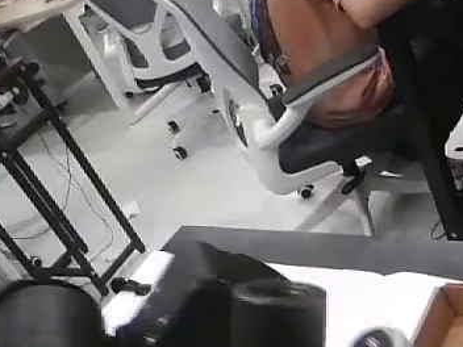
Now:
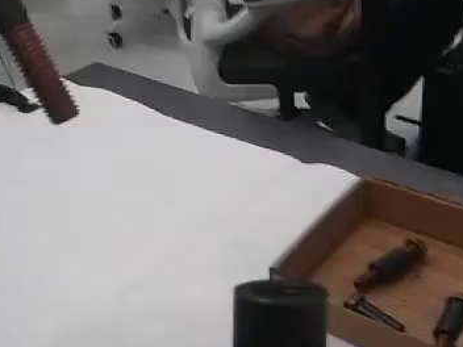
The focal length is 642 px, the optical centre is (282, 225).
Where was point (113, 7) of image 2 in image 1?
[170, 123]
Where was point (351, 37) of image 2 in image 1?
[389, 94]
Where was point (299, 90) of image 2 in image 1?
[357, 156]
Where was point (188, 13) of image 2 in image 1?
[238, 122]
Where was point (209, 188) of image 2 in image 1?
hidden
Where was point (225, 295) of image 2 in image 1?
out of view
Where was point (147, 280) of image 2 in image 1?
out of view
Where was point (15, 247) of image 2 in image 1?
out of view
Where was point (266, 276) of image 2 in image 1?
out of view
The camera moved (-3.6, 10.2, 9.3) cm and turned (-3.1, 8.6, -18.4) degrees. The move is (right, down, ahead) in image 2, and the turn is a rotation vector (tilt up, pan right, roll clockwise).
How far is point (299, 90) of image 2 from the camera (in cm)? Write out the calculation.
Same point in image 1: (357, 156)
Lens distortion: small
Without the rotation = (357, 156) rotated by (3.1, -8.6, 18.4) degrees = (286, 134)
Parallax in y = 134 - 90 = 44 px
Pixels from centre = 134 - 225 = -91 px
Depth = (focal length * move down - pixels from centre * move ahead) / parallax = (642 * 10.2 - (-91) * 9.3) / 44 = (6548.4 - (-846.3)) / 44 = 7394.7 / 44 = 168.1 cm
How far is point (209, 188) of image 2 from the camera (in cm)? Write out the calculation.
Same point in image 1: hidden, so can't triangulate
Estimated depth ≈ 66.5 cm
